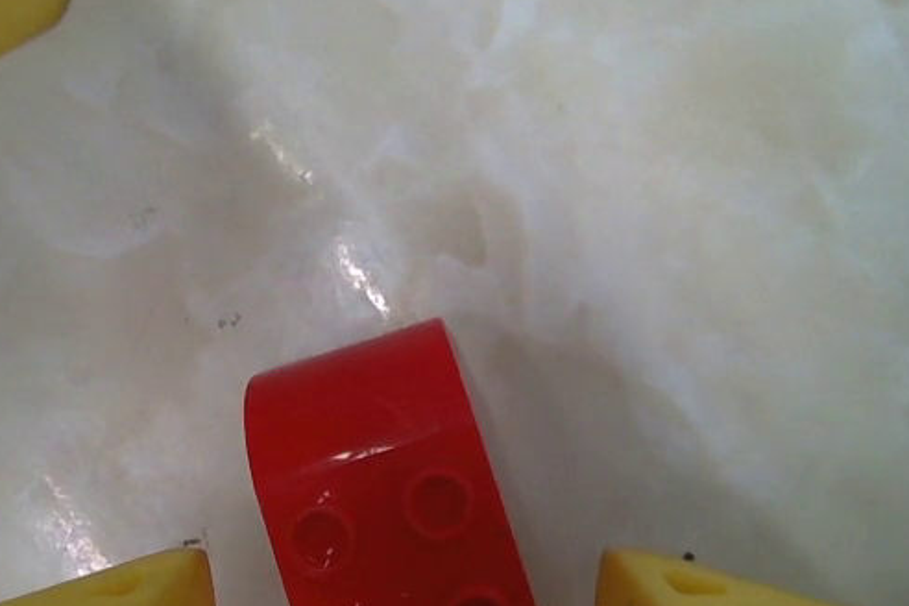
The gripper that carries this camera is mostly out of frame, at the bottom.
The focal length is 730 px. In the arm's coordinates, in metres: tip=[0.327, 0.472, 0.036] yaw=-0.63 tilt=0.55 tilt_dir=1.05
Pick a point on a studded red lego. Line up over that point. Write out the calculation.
Studded red lego: pixel (377, 496)
Where the gripper would land: (406, 582)
Error right in the image ≈ -0.003 m
Error up in the image ≈ 0.011 m
Image right, in the arm's axes = (cos(yaw), sin(yaw)) = (cos(-0.63), sin(-0.63)) = (0.808, -0.589)
Image up, in the arm's axes = (-sin(yaw), cos(yaw)) = (0.589, 0.808)
Move = error right × image right + error up × image up = -0.003 × (0.808, -0.589) + 0.011 × (0.589, 0.808) = (0.004, 0.011) m
Target = tip + move = (0.327, 0.472) + (0.004, 0.011) = (0.331, 0.483) m
Length of the move = √(0.004² + 0.011²) = 0.012 m
Already lined up (within 0.02 m)? 0.012 < 0.02, so yes
